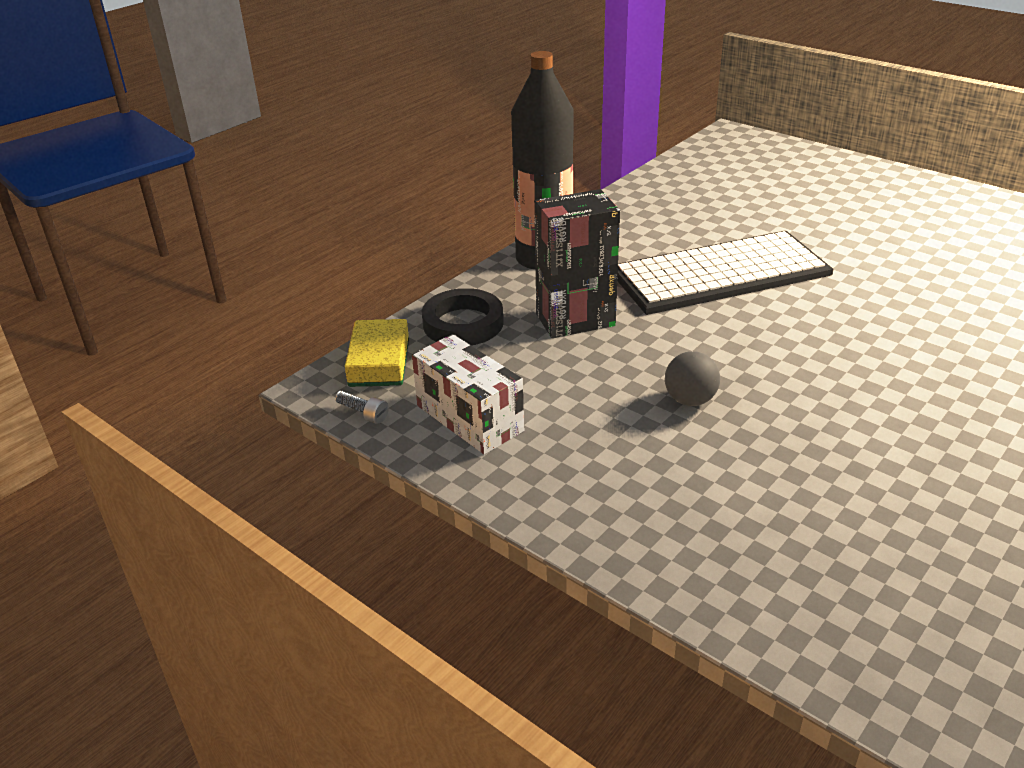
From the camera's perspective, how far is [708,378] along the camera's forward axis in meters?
1.147

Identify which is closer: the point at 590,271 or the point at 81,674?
the point at 590,271

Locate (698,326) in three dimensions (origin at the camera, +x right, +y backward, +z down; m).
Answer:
(0.256, -1.330, -0.079)

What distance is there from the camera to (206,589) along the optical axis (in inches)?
39.51

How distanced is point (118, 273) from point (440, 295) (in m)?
1.915

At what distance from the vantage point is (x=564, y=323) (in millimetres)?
1307

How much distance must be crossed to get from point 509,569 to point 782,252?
2.757 ft

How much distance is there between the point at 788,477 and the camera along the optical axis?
1.080m

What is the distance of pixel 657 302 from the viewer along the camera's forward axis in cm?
135.7

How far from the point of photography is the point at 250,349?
2.577 metres

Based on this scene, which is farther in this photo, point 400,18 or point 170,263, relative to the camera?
point 400,18

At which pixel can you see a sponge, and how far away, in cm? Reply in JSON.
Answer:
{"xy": [377, 353], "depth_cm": 124.2}

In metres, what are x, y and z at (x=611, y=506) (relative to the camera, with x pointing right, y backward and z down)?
(0.108, -1.051, 0.133)

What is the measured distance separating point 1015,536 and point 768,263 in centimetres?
56.9

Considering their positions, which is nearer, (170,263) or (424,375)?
(424,375)

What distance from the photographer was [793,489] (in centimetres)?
106.4

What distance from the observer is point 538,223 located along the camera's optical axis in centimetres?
126.4

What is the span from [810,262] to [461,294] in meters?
0.518
